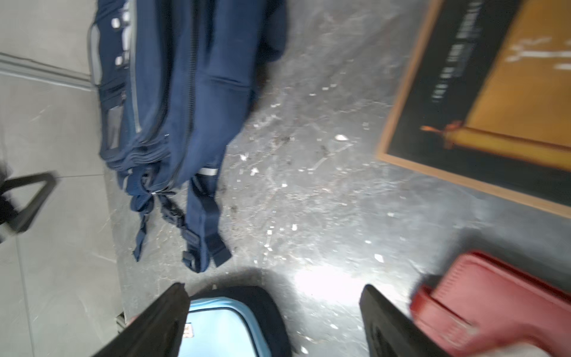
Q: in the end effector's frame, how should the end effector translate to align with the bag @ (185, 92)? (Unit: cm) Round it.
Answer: 8 centimetres to the left / 7 centimetres up
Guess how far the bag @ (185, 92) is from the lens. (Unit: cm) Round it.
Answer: About 19 centimetres
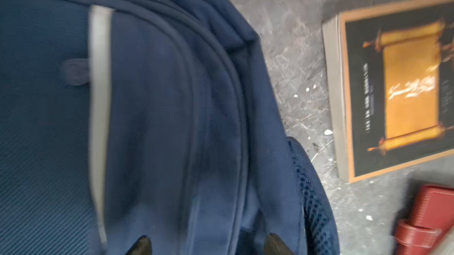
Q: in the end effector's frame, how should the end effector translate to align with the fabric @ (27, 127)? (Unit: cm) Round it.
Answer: 10 centimetres to the left / 5 centimetres up
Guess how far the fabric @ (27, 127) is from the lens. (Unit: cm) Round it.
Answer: About 10 centimetres
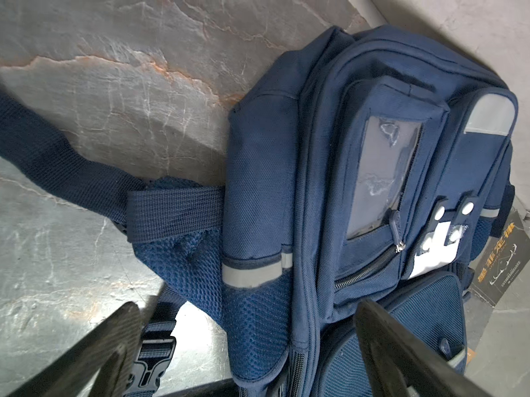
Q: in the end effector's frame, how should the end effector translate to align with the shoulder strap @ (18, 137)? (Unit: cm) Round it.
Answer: 10 centimetres to the left / 6 centimetres up
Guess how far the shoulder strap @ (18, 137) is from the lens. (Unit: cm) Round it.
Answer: About 10 centimetres
